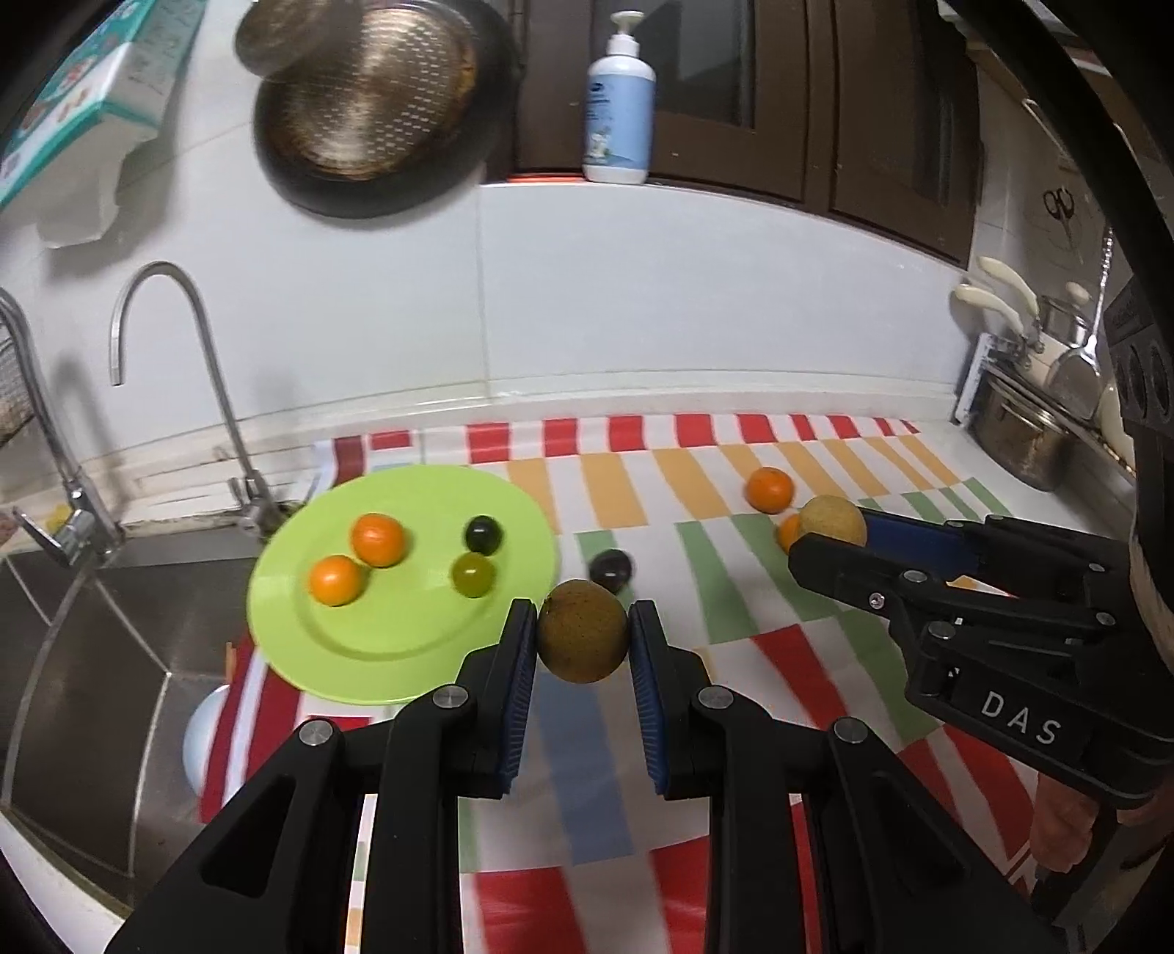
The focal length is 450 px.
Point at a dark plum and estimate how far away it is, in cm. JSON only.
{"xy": [612, 569], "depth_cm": 28.1}
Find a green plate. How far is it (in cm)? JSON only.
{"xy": [381, 649], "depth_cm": 24.1}
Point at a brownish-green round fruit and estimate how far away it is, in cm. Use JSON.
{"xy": [583, 649], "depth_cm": 10.9}
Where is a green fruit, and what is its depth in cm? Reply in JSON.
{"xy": [472, 574], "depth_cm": 26.8}
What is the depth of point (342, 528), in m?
0.320
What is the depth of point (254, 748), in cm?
17.7
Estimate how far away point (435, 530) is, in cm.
32.8
